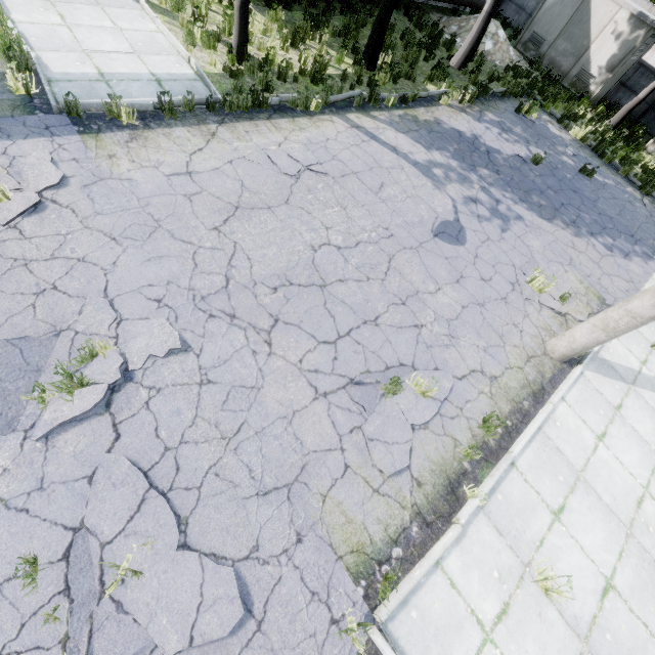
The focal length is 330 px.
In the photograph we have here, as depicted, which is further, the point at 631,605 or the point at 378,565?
the point at 631,605

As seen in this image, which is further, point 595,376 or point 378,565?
point 595,376

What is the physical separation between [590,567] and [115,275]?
7.88 metres

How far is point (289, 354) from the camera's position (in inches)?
190

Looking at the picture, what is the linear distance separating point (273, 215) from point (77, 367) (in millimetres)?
3960

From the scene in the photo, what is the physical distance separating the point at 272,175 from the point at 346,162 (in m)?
2.07

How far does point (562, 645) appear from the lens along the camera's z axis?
13.3 ft

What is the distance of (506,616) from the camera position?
13.1 ft

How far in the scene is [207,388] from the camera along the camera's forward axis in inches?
167

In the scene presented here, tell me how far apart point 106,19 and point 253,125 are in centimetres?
435

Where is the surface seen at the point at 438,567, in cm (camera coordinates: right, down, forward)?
(137, 296, 404)

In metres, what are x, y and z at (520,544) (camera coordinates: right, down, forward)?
(2.65, 2.99, 4.50)

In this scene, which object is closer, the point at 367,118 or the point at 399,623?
the point at 399,623

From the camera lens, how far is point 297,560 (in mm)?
3629

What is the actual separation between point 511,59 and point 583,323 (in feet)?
56.9

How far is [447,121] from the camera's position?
10.8 metres

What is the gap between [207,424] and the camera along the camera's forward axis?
4027 mm

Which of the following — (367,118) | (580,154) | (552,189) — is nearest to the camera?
(367,118)

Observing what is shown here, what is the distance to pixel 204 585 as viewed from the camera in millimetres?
3236

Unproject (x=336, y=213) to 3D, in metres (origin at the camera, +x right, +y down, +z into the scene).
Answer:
(0.18, -2.35, 6.75)

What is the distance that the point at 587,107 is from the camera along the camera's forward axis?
16.6m

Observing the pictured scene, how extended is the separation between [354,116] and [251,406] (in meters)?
8.51

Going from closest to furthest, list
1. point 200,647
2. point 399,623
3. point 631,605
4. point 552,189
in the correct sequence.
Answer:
point 200,647
point 399,623
point 631,605
point 552,189
